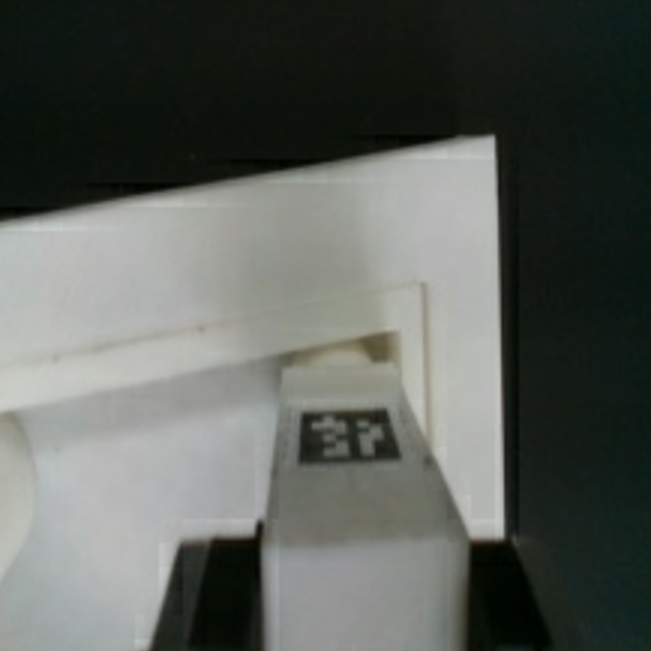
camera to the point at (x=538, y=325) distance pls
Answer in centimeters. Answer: Around 16.6 cm
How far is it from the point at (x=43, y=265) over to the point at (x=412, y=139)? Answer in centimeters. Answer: Around 11.1 cm
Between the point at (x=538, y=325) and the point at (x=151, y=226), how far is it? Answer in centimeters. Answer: Around 12.8 cm
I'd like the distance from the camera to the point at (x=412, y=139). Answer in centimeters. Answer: Around 15.6 cm
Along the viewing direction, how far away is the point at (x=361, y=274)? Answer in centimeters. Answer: Around 13.3 cm
